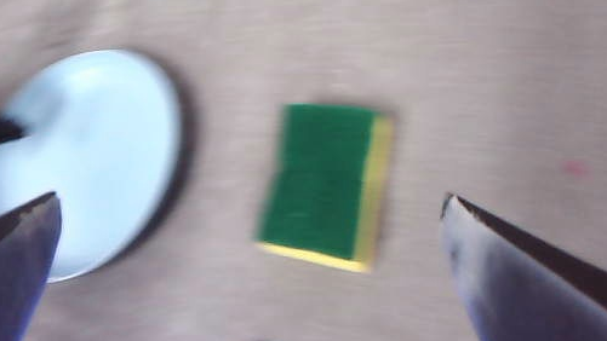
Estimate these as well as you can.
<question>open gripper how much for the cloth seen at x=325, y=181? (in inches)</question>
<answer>2.9 in</answer>
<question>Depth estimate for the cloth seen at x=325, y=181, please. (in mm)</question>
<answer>355 mm</answer>
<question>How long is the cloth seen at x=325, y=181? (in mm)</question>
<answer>106 mm</answer>
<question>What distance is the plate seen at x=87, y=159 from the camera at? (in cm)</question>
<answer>47.4 cm</answer>
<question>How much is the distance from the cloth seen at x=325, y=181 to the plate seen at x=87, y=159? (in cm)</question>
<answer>22.5 cm</answer>
